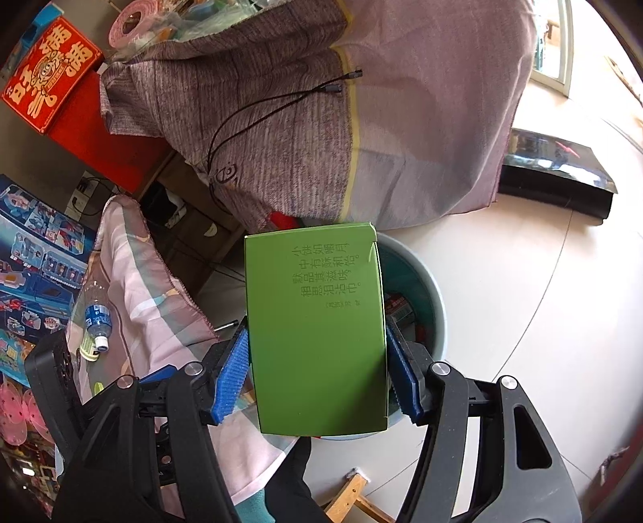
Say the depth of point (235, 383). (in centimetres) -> 8.5 centimetres.
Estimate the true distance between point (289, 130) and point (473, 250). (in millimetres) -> 578 millimetres.
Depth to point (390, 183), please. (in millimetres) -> 362 millimetres.
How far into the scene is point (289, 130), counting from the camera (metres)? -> 0.317 metres.
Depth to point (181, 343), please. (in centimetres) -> 25.2 centimetres.
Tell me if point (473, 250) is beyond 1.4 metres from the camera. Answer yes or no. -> No.
